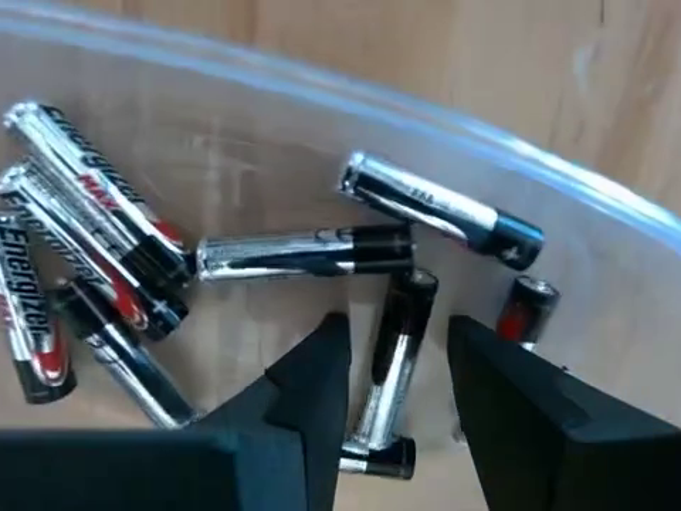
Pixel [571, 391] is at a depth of 0.07 meters.
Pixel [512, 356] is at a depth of 0.08 meters.
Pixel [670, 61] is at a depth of 0.08 meters.
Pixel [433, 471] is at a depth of 0.11 meters.
